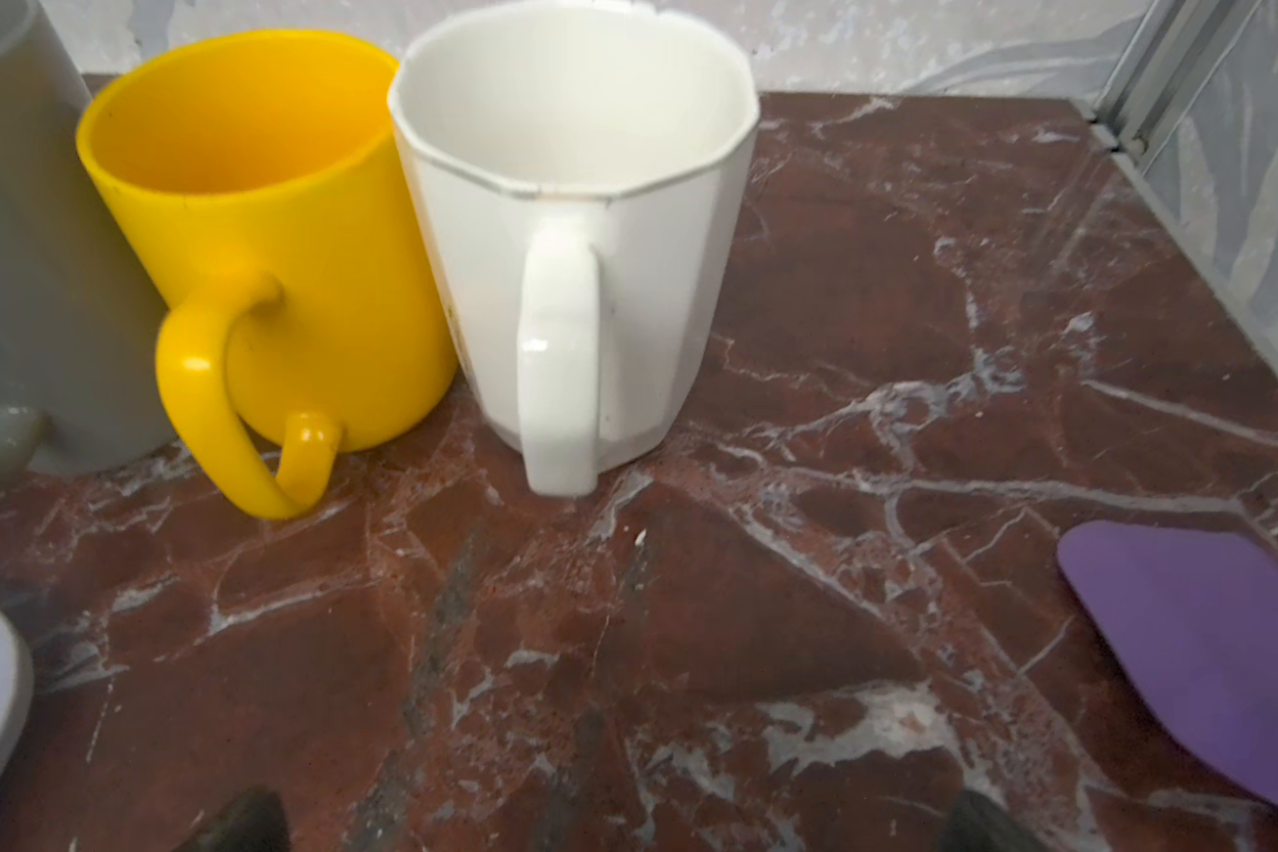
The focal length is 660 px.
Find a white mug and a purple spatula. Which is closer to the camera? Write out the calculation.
White mug: pixel (579, 215), depth ≈ 12.8 cm
Purple spatula: pixel (1273, 704), depth ≈ 16.4 cm
Comparison: 12.8 < 16.4
Closer: white mug
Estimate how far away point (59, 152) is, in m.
0.166
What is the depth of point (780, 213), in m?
0.311
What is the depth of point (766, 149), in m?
0.341
